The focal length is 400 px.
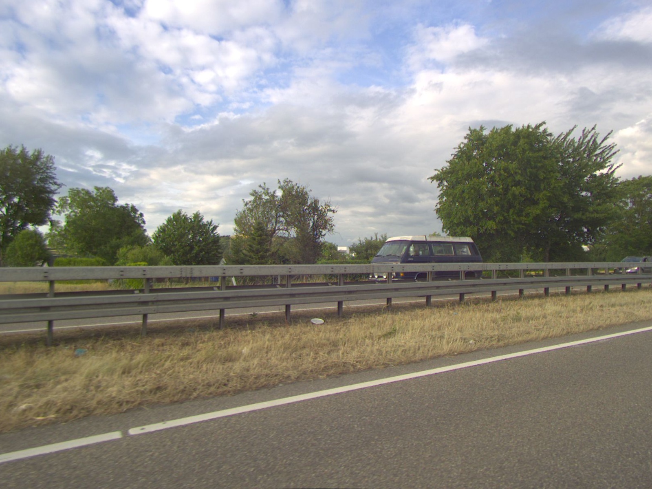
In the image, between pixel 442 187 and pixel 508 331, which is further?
pixel 442 187

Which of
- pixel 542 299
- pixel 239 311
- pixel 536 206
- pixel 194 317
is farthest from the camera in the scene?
pixel 536 206

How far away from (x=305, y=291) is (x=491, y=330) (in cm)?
350

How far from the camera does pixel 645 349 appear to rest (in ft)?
20.3

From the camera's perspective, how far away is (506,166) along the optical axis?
93.0 ft

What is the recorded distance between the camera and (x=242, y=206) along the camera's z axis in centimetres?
3831

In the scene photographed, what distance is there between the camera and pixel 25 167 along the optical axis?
46.5m

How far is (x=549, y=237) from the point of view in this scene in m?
32.8

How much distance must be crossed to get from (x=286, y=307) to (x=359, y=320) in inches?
98.1

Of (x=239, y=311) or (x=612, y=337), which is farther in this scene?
(x=239, y=311)

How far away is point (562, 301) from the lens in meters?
10.6

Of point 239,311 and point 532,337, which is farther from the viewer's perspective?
point 239,311

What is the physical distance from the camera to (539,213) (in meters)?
29.4

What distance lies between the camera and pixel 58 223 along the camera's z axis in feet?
195

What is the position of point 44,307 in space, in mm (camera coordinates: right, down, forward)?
(-4048, 875, 5745)

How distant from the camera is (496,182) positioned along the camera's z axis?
101 feet

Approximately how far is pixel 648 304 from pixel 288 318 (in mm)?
9243

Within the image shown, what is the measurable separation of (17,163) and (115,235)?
52.8 feet

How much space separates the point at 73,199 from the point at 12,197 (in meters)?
13.0

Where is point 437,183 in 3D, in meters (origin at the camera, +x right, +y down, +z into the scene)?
(9.24, -4.83, 33.41)

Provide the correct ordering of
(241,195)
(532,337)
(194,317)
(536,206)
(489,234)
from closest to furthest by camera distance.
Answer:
(532,337) < (194,317) < (536,206) < (489,234) < (241,195)

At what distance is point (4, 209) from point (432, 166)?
164 feet

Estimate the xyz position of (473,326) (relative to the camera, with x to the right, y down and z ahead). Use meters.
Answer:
(2.57, 1.37, 7.00)
